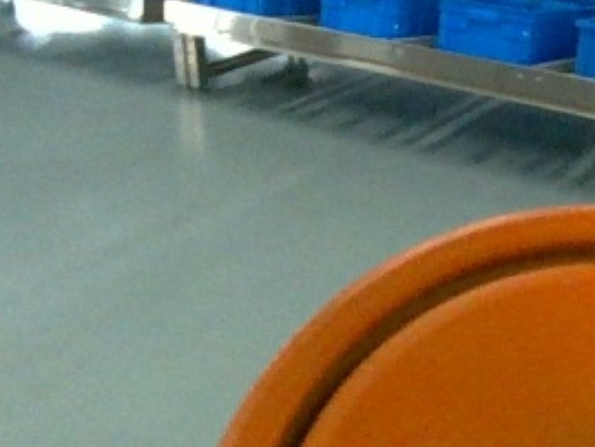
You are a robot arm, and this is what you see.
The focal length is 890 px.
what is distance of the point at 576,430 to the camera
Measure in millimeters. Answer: About 87 mm
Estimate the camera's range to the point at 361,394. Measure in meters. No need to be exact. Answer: About 0.09 m
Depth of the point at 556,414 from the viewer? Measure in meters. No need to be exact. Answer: About 0.09 m
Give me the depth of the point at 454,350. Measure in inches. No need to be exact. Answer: About 4 in
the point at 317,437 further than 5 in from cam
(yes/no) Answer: No
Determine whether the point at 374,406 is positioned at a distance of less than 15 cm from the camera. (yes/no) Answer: Yes
